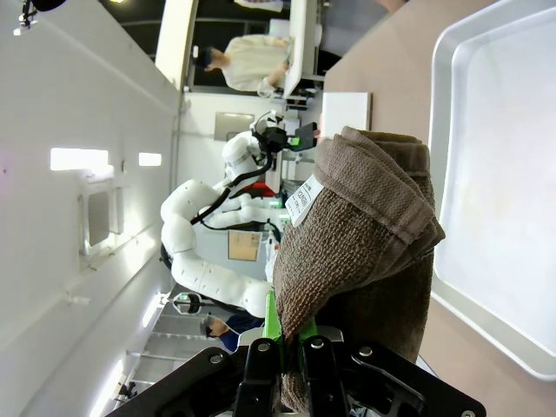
Query: From the viewpoint of this shot, is the cloth at (365, 226) under 3 inches away?
Result: No
Query: Give me the depth of the spot at pixel (93, 158). Report lengths in inches. Number only.
Result: 119
Query: how far away is the spot at pixel (334, 175) from the cloth at (365, 226)
Report lengths in inches. Number only.
Result: 1
Query: How far is the spot at pixel (228, 398) away from the spot at pixel (154, 331) in inches? Number only.
Result: 209
Query: Hey, which is nearer the camera, the spot at pixel (29, 91) or the spot at pixel (487, 398)?
Result: spot at pixel (487, 398)
Query: Is the spot at pixel (154, 331) farther from the camera than the spot at pixel (334, 175)?
Result: Yes
Query: Which has the larger depth value, the spot at pixel (228, 398) or the spot at pixel (172, 63)?
Result: spot at pixel (172, 63)
